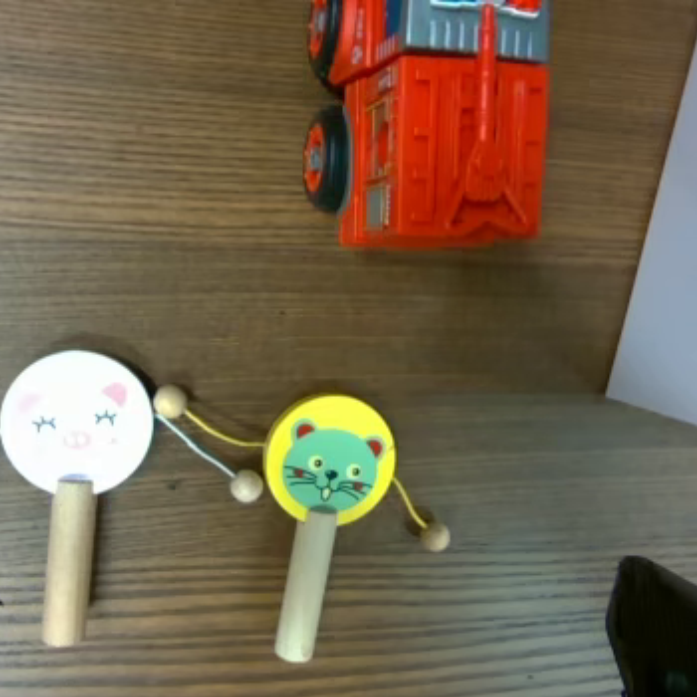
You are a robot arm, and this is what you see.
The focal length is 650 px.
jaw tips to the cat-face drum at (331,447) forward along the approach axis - 130 millimetres
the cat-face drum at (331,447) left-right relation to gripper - right
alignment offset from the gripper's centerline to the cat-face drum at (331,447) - 11 millimetres right / 62 millimetres down
